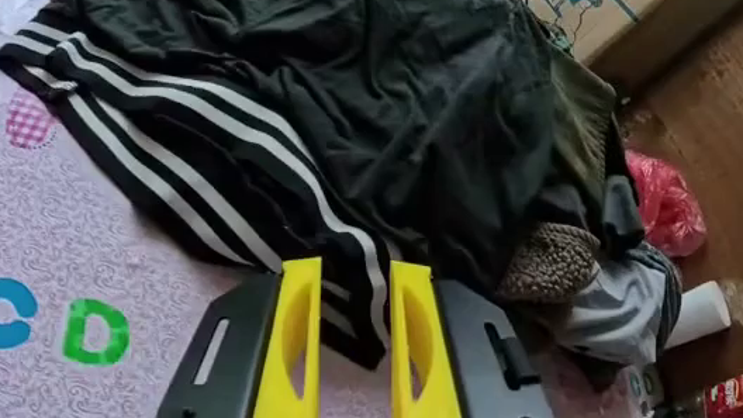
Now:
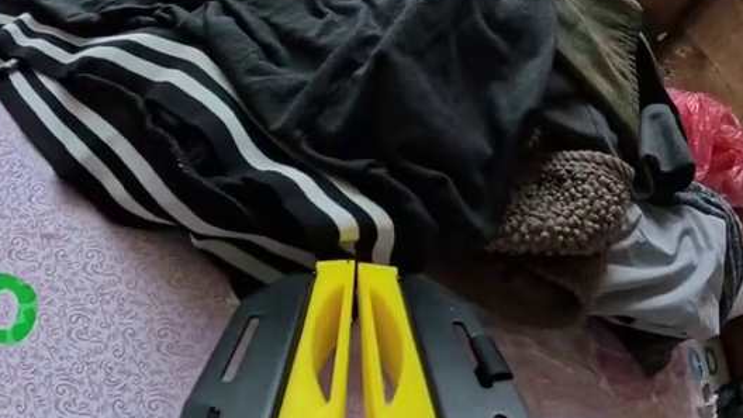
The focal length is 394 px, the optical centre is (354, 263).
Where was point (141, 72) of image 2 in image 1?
[227, 127]
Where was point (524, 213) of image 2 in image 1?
[519, 271]
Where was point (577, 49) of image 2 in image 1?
[564, 138]
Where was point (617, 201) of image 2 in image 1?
[586, 266]
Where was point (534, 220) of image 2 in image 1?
[526, 277]
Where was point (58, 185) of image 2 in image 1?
[136, 217]
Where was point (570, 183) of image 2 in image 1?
[553, 249]
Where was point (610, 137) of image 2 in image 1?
[582, 210]
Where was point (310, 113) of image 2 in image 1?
[378, 188]
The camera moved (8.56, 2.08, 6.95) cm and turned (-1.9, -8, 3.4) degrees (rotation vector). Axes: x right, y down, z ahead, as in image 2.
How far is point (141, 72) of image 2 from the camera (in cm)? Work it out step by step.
Same point in image 1: (227, 127)
Lens distortion: too large to triangulate
Estimated depth ≈ 24.5 cm
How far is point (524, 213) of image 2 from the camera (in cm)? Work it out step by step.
Same point in image 1: (519, 271)
Lens distortion: too large to triangulate
Estimated depth ≈ 26.2 cm
